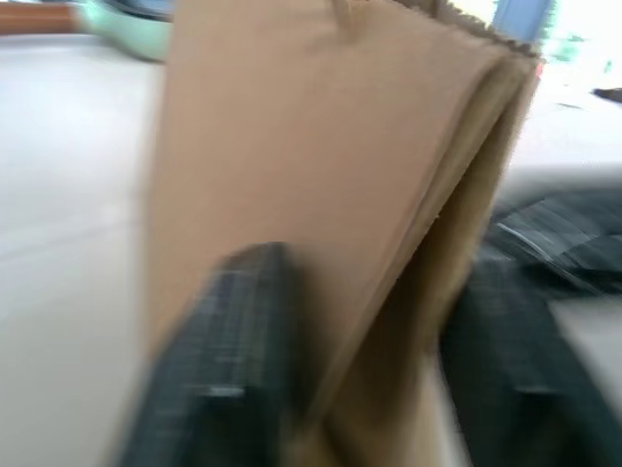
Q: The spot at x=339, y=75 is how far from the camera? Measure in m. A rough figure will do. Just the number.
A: 0.08
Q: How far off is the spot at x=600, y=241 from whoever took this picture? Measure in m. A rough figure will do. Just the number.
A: 0.08
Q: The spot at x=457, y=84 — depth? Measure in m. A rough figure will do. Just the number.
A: 0.06
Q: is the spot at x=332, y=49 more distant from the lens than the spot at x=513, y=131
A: Yes.
